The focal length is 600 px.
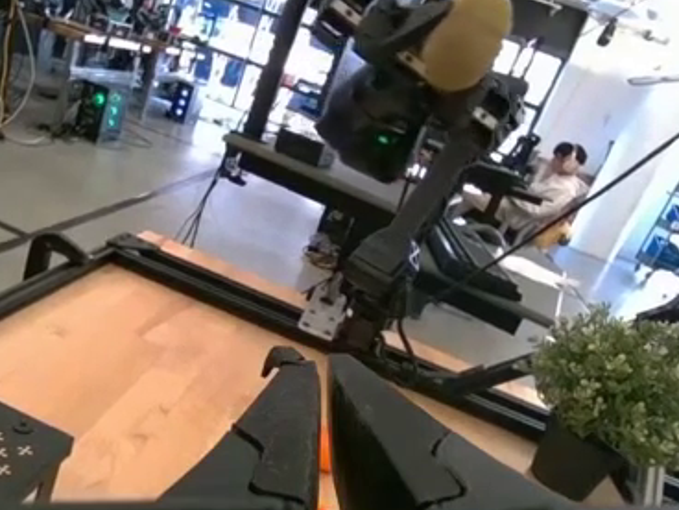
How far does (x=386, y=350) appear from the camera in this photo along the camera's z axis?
0.842m

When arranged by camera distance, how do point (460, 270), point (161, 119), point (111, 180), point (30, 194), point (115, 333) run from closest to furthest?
point (115, 333) < point (460, 270) < point (30, 194) < point (111, 180) < point (161, 119)

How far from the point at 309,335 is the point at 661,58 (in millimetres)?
5357

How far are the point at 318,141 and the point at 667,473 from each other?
2.829 feet

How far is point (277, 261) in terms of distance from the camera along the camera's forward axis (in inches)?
143.88

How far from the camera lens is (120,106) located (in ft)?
16.680

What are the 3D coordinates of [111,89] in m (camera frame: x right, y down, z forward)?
(-1.966, -1.426, 4.967)

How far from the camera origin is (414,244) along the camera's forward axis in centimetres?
80.4

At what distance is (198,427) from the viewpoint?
549 mm

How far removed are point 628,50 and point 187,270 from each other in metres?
5.318

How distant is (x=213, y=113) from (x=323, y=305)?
5.201 metres

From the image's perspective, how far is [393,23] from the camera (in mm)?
471

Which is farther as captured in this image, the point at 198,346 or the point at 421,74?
the point at 198,346

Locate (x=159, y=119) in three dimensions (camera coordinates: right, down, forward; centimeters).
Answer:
(-186.5, -140.2, 601.9)

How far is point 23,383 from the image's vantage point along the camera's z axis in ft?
1.658

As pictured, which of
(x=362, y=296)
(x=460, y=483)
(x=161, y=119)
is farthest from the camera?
(x=161, y=119)

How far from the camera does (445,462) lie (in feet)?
0.221

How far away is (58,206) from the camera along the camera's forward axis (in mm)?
3327

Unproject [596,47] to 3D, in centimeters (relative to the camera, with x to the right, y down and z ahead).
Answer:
(209.7, -171.3, 526.3)

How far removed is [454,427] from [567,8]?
522.8 centimetres

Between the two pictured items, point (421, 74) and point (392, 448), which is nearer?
point (392, 448)

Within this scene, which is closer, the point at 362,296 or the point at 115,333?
the point at 115,333

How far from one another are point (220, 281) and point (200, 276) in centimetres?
3.1
